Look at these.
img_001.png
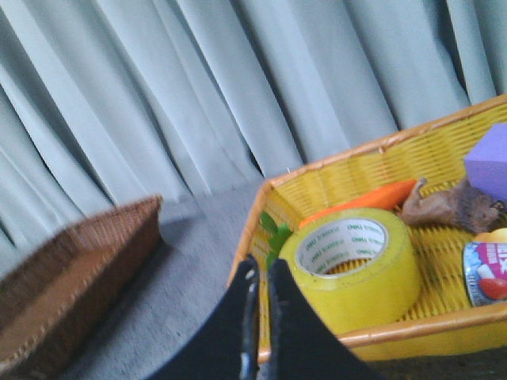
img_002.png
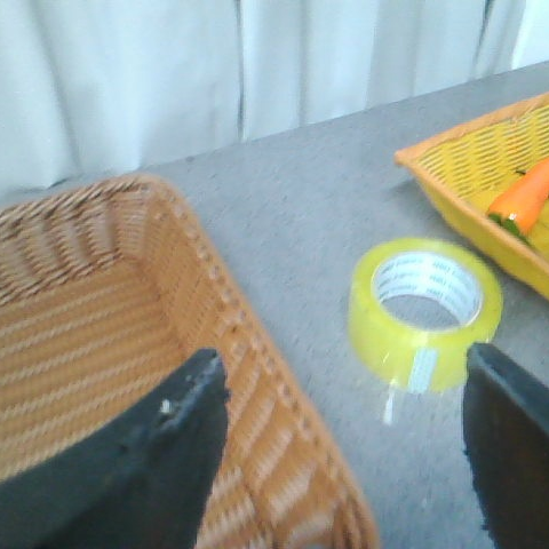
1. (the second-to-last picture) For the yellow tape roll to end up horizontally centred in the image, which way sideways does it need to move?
left
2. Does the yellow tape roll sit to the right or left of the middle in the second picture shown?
right
